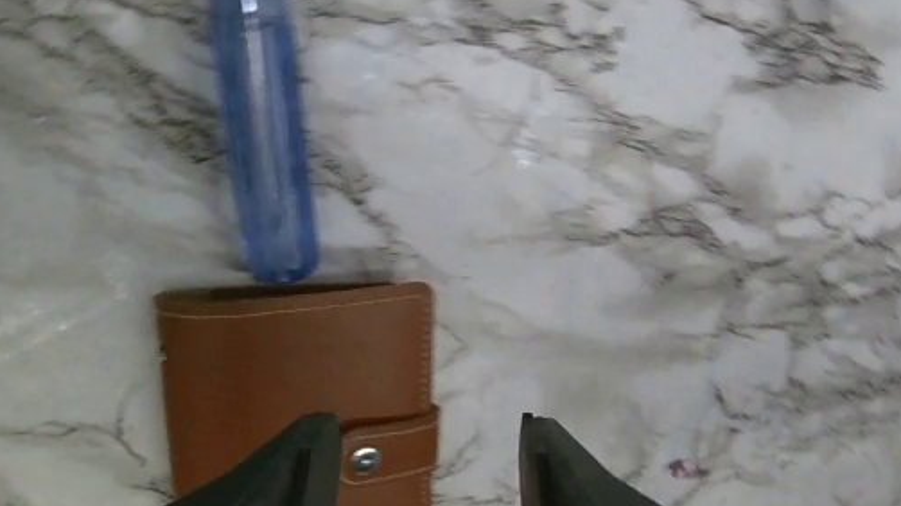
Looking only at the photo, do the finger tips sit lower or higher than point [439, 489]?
Higher.

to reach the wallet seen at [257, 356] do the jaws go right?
No.

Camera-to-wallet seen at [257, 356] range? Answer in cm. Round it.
19

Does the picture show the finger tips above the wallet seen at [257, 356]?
No.

